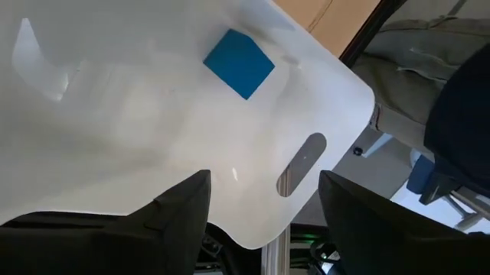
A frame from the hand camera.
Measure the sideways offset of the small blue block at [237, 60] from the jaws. 1.7 cm to the left
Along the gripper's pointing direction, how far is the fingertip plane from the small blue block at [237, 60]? approximately 8.0 cm
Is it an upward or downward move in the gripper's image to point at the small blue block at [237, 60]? up
